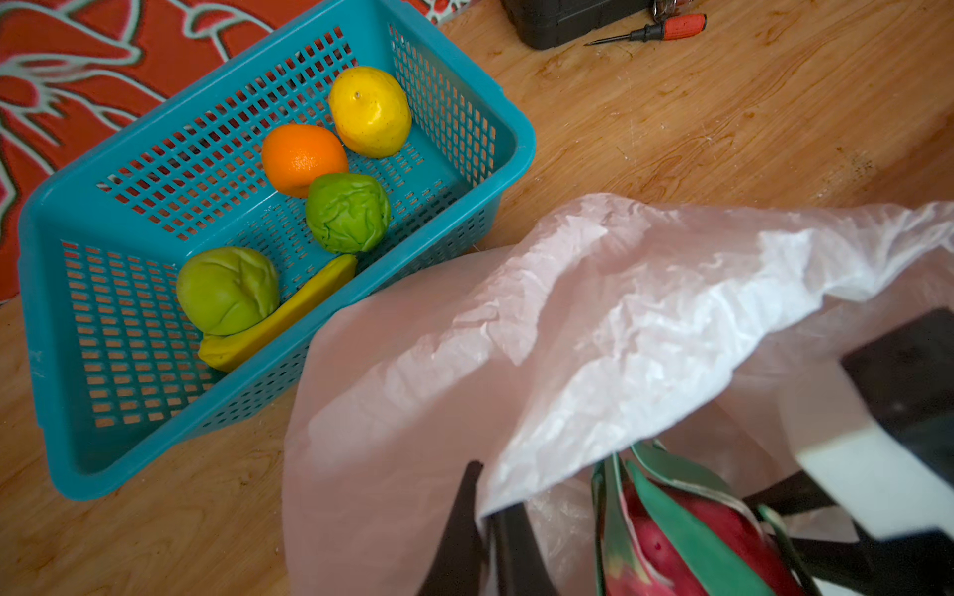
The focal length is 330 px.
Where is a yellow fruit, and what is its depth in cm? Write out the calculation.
Location: (369, 106)
Edge pixels: (334, 122), (407, 101)
Apparent size = sqrt((407 - 334)**2 + (122 - 101)**2) = 76 px
Actual size ~ 7.1 cm
Depth = focal length * actual size / apparent size = 330 * 7.1 / 76 = 30.8 cm
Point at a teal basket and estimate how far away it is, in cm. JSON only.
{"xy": [170, 193], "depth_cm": 32.3}
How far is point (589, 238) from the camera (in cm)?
12.7
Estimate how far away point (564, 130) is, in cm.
35.4
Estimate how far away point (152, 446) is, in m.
0.19
